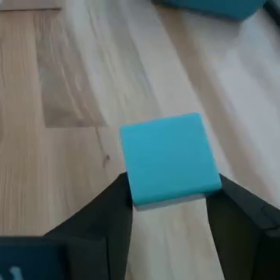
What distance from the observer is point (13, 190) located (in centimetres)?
12.8

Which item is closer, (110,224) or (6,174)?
(110,224)

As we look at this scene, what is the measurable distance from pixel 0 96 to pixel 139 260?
12.5 centimetres

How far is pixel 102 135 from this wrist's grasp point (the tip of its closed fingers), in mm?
71

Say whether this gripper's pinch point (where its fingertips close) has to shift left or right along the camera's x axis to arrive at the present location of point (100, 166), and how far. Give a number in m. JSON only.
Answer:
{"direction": "left", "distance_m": 0.035}

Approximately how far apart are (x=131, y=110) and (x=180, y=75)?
7.4 cm

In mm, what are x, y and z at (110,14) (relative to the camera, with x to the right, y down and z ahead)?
(-29, -123, 246)

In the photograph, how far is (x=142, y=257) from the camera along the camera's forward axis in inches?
5.10

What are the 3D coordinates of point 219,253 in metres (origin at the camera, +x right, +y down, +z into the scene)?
(0.028, 0.040, 0.088)

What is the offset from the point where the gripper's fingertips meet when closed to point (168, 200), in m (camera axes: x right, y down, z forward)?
(-0.002, 0.001, -0.029)

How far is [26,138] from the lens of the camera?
0.480 ft

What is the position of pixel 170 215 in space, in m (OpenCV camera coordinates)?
(0.018, 0.045, 0.149)

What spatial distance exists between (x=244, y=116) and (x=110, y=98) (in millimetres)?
130

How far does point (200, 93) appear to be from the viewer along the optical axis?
0.23 metres

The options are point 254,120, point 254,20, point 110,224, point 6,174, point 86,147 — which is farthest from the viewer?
point 254,20

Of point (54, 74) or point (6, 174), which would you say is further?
point (54, 74)

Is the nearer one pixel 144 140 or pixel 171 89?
pixel 144 140

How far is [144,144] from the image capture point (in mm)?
85

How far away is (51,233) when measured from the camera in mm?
60

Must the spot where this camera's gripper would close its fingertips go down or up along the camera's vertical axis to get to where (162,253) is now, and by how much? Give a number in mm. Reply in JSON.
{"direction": "down", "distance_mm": 42}

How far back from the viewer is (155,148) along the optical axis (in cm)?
8.5

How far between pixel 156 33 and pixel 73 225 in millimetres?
238

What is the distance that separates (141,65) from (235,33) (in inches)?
7.10

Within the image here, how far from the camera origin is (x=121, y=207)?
0.08 m

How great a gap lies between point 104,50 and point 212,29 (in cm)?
16.7

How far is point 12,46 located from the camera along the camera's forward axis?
179 mm

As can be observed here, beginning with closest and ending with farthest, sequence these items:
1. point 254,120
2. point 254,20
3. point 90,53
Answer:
point 90,53 < point 254,120 < point 254,20
